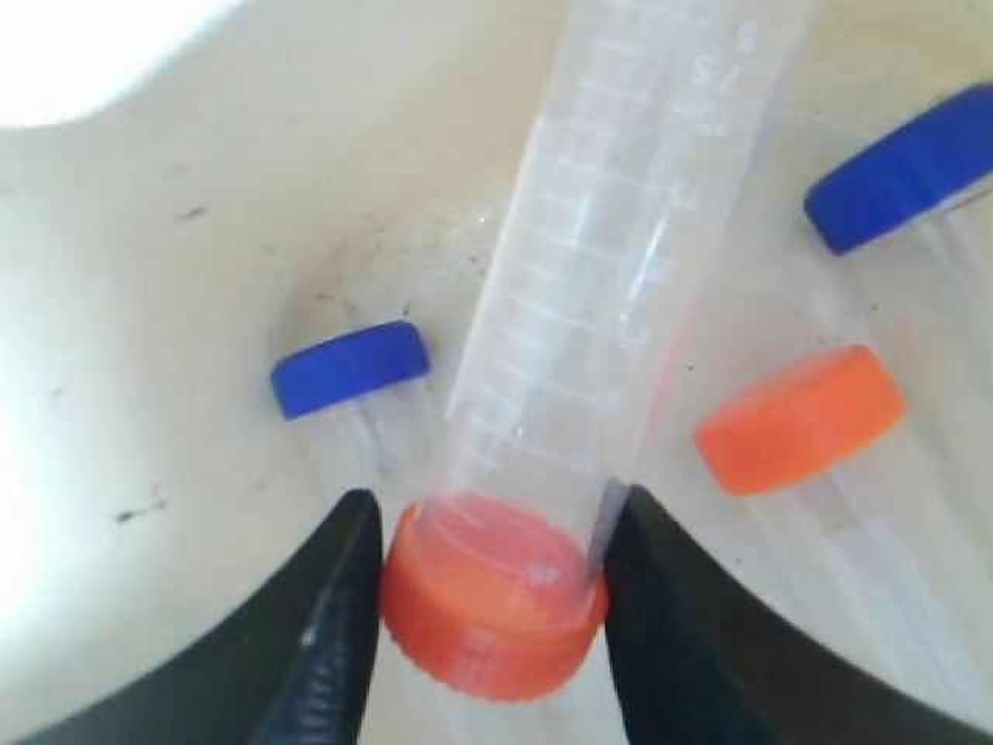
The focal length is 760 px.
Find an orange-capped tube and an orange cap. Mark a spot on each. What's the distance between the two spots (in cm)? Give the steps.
Orange-capped tube: pixel (605, 280), depth ≈ 12.0 cm
Orange cap: pixel (494, 610), depth ≈ 10.1 cm
Difference across the image ≈ 4.8 cm
Depth difference = 12.0 − 10.1 = 1.9 cm
Total distance = √(difference across the image² + depth difference²) = √(4.8² + 1.9²) = 5.2 cm
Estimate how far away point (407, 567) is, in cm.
10.7
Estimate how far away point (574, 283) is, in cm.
12.1
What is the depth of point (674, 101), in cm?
11.5
